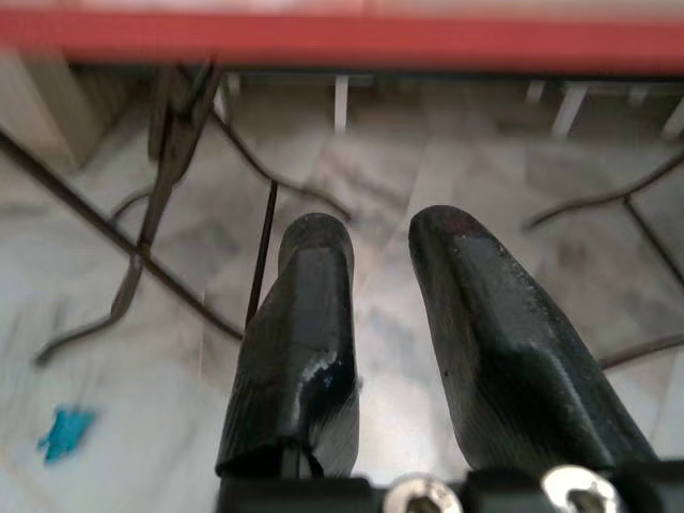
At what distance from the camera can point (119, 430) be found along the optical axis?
0.788 m

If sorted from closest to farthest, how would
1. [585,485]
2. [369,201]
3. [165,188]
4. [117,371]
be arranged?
[585,485]
[165,188]
[117,371]
[369,201]

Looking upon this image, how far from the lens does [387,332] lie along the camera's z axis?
91.9cm

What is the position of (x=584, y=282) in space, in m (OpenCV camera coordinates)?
(0.575, 0.076, 1.012)

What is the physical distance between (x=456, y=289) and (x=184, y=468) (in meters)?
0.830

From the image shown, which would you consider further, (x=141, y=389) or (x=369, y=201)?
(x=369, y=201)

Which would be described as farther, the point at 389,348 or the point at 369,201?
the point at 369,201

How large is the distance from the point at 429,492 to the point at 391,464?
78.8 centimetres

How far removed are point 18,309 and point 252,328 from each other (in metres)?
1.119

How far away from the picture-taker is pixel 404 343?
0.904 meters

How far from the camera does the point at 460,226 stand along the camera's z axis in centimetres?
8.3

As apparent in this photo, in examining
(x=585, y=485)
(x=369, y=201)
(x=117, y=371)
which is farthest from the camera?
(x=369, y=201)

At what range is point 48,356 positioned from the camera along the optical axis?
34.49 inches

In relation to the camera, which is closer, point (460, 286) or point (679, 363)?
point (460, 286)

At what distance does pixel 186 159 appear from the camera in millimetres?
668

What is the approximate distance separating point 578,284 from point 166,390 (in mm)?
931

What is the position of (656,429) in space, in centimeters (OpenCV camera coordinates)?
(58.8, 33.1, 79.7)

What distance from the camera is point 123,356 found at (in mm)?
878

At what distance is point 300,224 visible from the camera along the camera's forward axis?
0.096m

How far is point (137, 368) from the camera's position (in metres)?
0.862

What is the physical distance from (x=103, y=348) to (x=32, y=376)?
5.18 inches

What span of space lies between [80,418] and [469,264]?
0.921 meters

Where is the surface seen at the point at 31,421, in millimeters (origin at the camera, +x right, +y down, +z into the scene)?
(-567, 315, 795)
